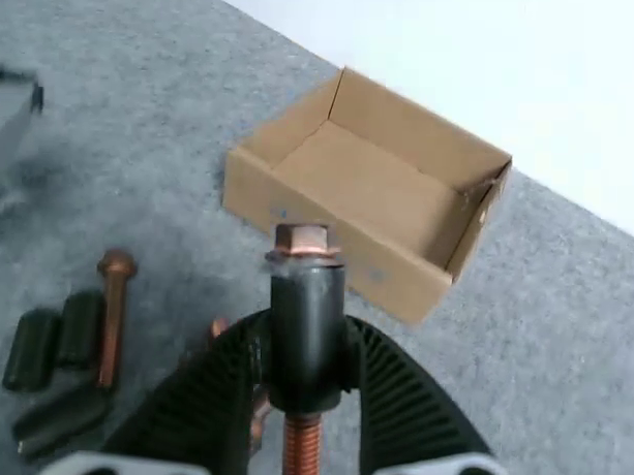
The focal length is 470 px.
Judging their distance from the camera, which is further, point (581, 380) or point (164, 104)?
point (164, 104)

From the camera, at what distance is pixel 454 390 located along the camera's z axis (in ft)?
0.880

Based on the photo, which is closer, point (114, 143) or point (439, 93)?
point (114, 143)

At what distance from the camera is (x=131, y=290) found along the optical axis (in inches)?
10.37

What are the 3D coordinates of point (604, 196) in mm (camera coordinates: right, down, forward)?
(260, -37, 415)

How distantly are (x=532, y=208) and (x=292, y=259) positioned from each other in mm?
351

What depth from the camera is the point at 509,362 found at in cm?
29.0

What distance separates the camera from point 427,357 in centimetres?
27.9

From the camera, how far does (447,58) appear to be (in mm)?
422

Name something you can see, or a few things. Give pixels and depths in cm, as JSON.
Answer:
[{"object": "loose bolt", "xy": [113, 308], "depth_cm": 24.5}, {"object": "box", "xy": [371, 194], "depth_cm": 36.6}]

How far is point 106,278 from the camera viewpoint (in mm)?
256

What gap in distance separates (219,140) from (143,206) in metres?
0.089

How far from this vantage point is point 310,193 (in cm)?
27.2

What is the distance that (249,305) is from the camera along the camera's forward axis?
0.901 feet

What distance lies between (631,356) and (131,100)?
1.359ft

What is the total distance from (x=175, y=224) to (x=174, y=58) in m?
0.200

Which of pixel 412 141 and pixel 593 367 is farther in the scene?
pixel 412 141

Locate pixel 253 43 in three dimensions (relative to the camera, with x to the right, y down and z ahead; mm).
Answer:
(-64, -196, 474)
